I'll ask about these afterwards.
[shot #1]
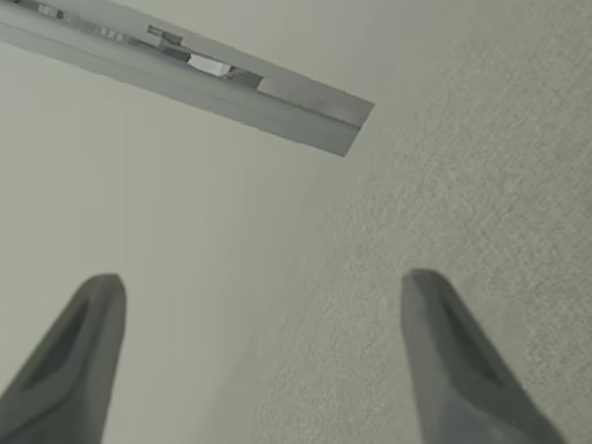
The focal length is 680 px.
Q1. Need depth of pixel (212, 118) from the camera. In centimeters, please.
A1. 74.0 cm

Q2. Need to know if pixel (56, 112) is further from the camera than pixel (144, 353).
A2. Nope

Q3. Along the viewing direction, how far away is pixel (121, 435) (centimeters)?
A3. 104.9 cm

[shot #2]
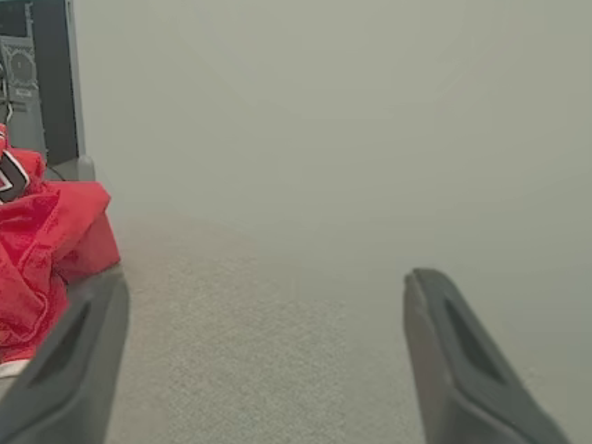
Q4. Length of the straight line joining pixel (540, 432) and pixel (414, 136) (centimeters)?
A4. 70.1 cm

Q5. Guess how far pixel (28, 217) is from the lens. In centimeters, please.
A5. 40.2 cm

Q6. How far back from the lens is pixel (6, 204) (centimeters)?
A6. 39.0 cm

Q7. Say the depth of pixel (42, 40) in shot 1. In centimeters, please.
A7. 67.6 cm

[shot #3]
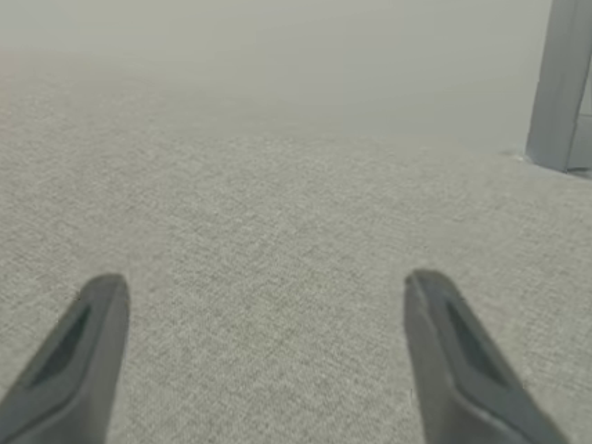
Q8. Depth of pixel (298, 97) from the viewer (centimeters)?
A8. 72.2 cm

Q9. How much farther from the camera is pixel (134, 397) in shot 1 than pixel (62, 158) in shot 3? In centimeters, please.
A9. 69.0 cm

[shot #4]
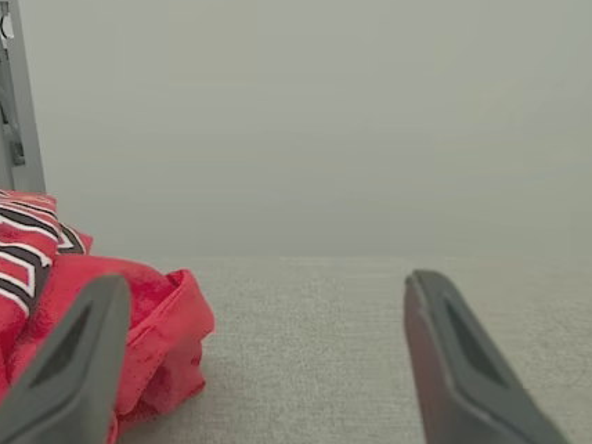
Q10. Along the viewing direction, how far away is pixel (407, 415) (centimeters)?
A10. 31.2 cm

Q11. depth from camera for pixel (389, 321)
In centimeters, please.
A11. 39.2 cm

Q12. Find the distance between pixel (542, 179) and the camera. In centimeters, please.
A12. 74.0 cm

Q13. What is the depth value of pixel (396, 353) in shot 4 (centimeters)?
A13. 36.0 cm

